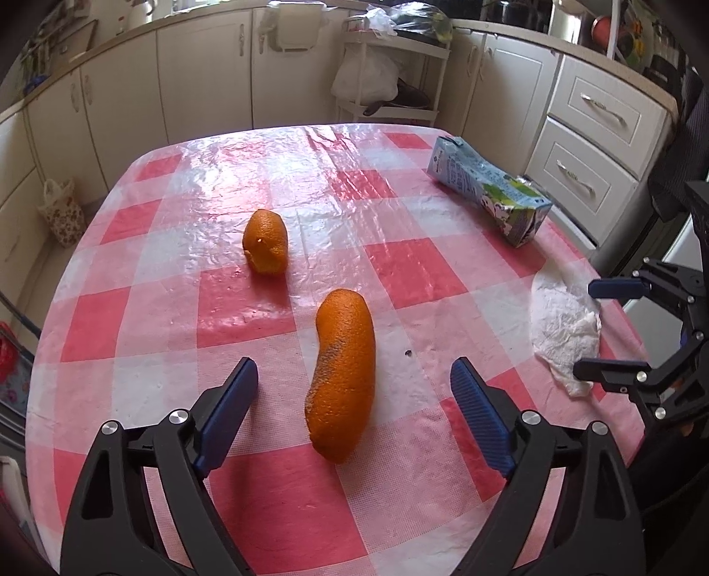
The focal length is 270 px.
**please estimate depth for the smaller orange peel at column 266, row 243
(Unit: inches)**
Approximately 5.9 in.

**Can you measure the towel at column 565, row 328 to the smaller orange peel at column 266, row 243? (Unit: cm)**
Just about 21.2 cm.

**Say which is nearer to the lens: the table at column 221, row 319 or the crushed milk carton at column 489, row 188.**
It's the table.

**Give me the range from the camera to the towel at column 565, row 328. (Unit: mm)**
The camera is 155 mm from the towel at column 565, row 328.

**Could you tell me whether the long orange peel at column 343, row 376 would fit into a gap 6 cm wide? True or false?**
True.

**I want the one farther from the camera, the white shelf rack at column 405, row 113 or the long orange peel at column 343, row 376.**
I'd go with the white shelf rack.

